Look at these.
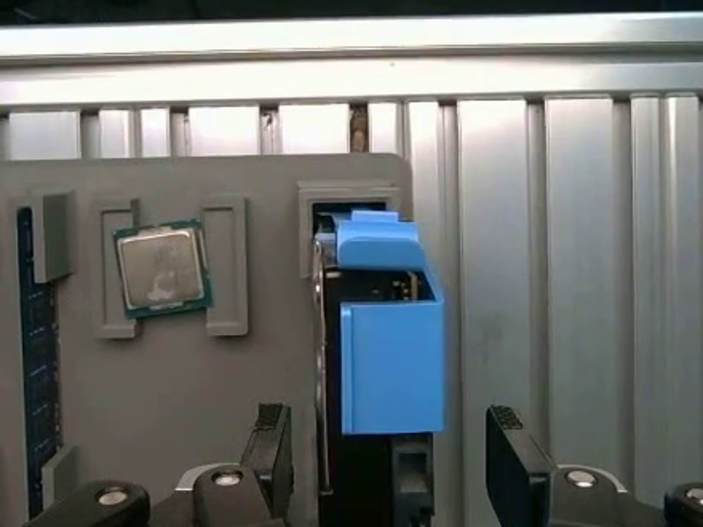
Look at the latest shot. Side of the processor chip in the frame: left.
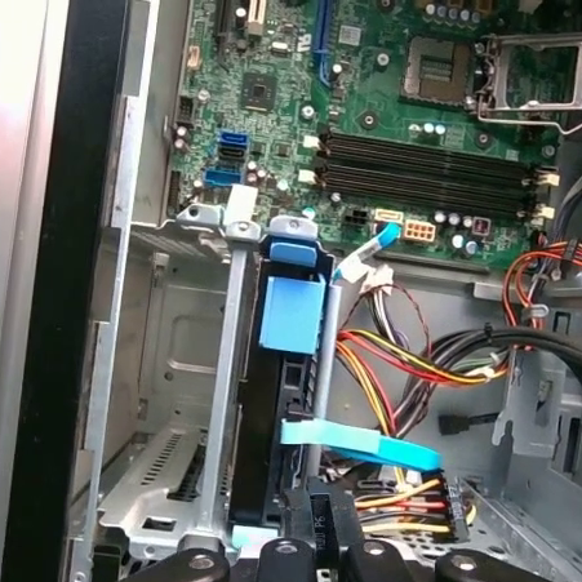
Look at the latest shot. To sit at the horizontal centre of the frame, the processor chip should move left.
